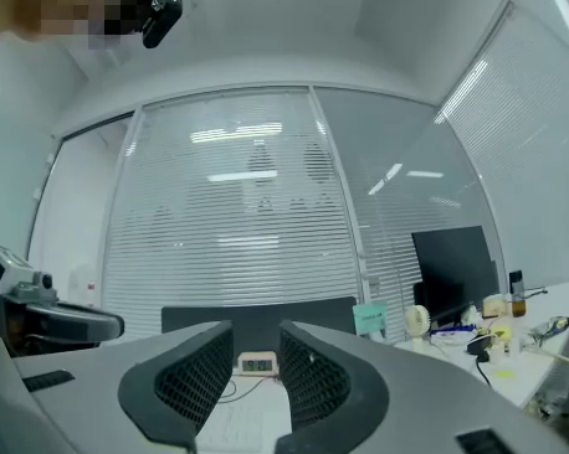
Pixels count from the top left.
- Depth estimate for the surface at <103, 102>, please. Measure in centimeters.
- 105.2 centimeters
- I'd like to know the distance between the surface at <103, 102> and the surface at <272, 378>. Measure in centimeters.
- 240.4 centimeters
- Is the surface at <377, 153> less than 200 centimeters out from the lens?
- yes
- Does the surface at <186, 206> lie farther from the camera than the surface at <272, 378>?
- yes
